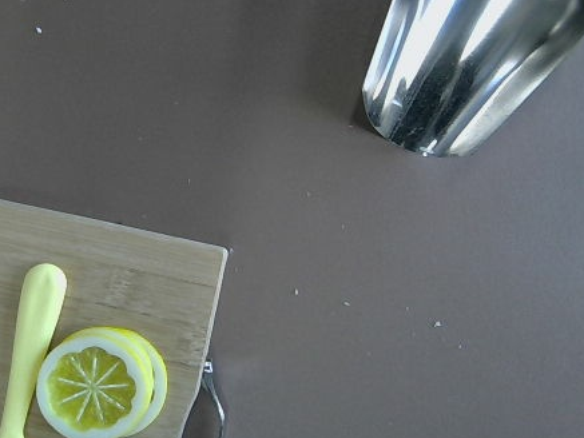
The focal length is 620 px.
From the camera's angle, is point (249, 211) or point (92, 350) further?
point (249, 211)

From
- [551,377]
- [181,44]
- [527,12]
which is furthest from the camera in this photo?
[551,377]

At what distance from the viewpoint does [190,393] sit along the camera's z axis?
0.337 meters

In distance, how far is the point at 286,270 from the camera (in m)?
0.349

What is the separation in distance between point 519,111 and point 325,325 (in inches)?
6.29

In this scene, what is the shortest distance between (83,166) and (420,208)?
0.190m

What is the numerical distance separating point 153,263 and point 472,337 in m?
0.182

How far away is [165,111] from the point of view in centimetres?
34.0

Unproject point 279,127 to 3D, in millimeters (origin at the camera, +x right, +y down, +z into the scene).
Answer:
(-7, -51, 342)

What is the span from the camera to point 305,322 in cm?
35.2

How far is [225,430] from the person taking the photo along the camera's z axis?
0.355 m

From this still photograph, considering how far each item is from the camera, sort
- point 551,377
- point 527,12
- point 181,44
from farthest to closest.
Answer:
point 551,377, point 181,44, point 527,12

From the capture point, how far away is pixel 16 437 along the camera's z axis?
12.91 inches

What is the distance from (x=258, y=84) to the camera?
0.340m

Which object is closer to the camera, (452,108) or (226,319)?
(452,108)

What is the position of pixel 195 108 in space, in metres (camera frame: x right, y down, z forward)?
(-0.054, -0.062, 0.340)

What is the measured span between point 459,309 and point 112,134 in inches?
8.54

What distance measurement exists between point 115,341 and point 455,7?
0.803ft

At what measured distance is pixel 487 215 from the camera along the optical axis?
1.148ft

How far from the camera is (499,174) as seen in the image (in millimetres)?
348

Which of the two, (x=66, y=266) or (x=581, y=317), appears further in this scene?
(x=581, y=317)

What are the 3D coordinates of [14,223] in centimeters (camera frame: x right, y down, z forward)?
(-15.0, 0.3, 32.6)

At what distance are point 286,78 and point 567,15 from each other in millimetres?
145
